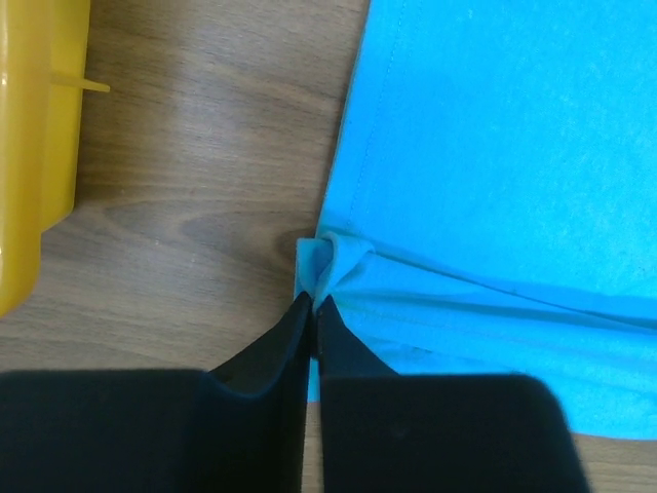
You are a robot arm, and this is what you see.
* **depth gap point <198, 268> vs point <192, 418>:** 11.8 centimetres
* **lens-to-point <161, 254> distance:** 15.3 centimetres
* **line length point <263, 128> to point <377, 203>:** 5.0 centimetres
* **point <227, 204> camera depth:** 15.0 centimetres
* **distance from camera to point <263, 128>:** 14.3 centimetres
